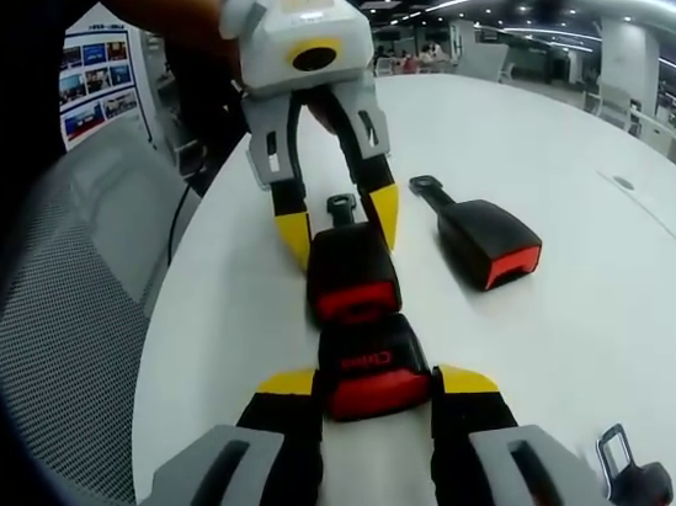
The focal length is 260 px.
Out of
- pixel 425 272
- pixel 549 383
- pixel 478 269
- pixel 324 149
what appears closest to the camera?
pixel 549 383

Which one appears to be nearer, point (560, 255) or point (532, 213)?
point (560, 255)

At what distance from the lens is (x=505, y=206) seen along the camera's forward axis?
0.663 ft

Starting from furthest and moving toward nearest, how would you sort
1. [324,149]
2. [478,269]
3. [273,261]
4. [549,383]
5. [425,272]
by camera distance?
1. [324,149]
2. [273,261]
3. [425,272]
4. [478,269]
5. [549,383]

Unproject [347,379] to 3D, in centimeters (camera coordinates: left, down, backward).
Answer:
(-0.3, 5.4, -10.1)

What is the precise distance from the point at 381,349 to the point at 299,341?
60mm

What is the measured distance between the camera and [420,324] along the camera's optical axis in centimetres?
14.3

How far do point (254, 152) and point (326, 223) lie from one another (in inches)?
3.89

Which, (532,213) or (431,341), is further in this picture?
(532,213)

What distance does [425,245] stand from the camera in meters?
0.191

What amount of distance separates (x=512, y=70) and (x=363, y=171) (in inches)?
213.11

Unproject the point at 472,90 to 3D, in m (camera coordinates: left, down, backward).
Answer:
(-0.423, -0.545, -0.651)

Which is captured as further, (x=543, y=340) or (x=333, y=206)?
(x=333, y=206)

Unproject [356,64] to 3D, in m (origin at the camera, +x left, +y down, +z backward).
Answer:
(-0.007, -0.103, -0.115)

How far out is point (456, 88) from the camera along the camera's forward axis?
69.0 centimetres

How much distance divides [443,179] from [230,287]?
23.2 cm

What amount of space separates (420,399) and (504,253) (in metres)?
0.095

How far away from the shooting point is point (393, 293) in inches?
5.29

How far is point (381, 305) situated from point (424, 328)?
0.103 feet

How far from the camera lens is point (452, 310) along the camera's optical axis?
0.145 meters

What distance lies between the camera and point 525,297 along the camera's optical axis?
0.449 ft

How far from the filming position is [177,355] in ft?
0.506

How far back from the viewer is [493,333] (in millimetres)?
127
